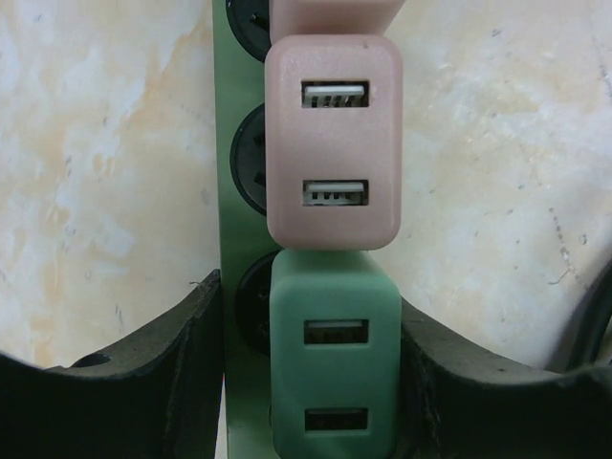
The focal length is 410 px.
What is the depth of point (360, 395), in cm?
7.9
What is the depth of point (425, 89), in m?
0.145
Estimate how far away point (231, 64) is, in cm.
11.2
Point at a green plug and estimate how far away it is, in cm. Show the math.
Pixel: (334, 294)
Endpoints: (271, 354), (399, 354)
Span in pixels = 399 - 271 = 128 px
Physical span ~ 2.4 cm
Depth = focal length * physical span / span in pixels = 410 * 2.4 / 128 = 7.7 cm
